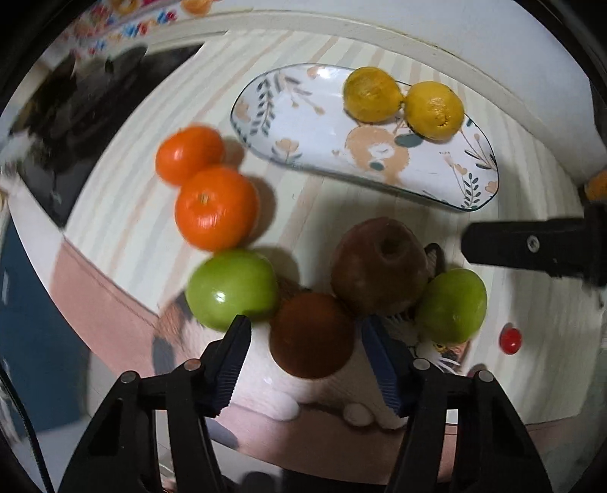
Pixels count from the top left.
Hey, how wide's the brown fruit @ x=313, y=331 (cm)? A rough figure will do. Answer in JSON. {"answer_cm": 5}
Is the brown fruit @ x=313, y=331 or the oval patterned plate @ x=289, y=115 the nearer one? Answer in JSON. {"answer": "brown fruit"}
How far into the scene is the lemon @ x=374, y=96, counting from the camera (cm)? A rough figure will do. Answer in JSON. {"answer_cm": 16}
